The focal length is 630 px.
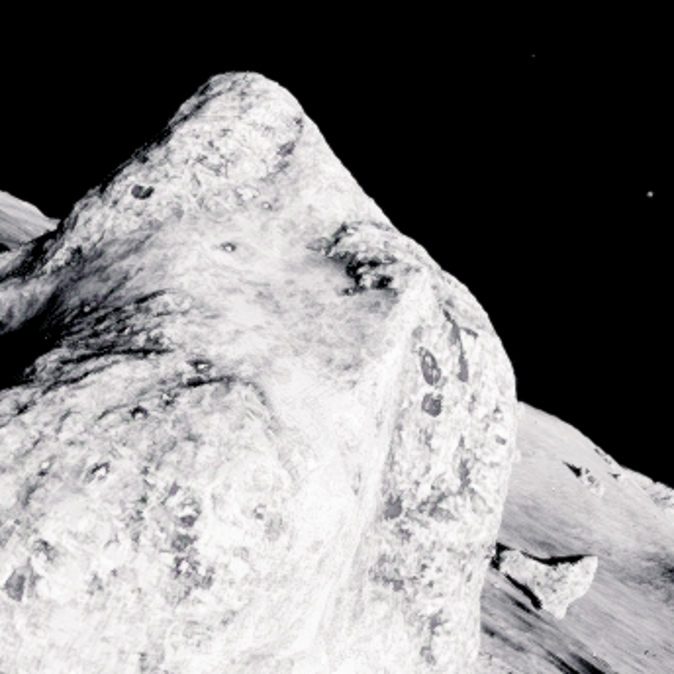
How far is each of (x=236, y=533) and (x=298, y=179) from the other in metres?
1.68

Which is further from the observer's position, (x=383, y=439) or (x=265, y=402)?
(x=383, y=439)

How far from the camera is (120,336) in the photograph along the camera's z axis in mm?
1767

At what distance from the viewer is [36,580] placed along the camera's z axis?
1204mm

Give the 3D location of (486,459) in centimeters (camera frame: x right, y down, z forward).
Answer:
(50, 41, 221)

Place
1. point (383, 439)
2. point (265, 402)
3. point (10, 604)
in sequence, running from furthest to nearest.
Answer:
point (383, 439), point (265, 402), point (10, 604)

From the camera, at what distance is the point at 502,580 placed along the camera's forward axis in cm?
911

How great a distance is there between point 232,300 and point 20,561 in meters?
1.01

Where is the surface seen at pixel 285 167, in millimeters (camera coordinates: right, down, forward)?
(-231, -739, 2659)

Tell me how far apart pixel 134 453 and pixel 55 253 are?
1488 millimetres

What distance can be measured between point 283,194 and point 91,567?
172cm

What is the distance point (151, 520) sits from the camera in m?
1.30

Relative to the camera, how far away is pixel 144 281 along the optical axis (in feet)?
6.83

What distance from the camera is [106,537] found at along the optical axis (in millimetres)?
1252

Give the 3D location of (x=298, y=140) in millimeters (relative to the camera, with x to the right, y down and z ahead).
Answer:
(-179, -895, 2773)

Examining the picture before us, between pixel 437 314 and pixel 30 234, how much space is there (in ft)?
83.6

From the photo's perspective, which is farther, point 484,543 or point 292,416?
point 484,543

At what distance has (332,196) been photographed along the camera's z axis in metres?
2.57

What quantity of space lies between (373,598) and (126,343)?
1056 millimetres

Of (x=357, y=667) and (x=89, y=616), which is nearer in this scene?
(x=89, y=616)

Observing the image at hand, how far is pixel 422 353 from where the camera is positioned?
208cm

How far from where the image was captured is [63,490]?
129cm

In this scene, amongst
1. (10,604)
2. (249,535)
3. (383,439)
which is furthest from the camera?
(383,439)
